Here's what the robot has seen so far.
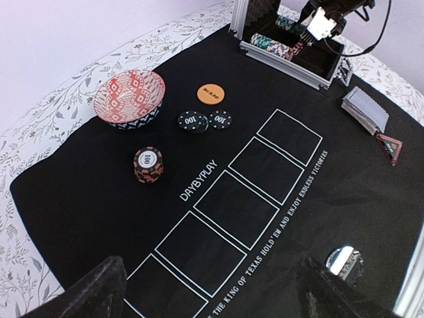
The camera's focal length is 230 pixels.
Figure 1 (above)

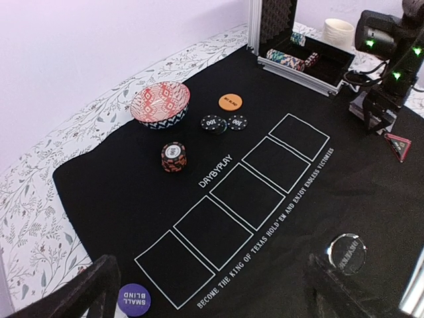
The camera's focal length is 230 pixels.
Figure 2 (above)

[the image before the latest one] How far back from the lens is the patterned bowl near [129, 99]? 14.8 inches
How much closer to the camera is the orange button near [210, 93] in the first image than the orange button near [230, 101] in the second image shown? 2.5 inches
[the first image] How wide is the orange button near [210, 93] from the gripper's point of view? 1.9 inches
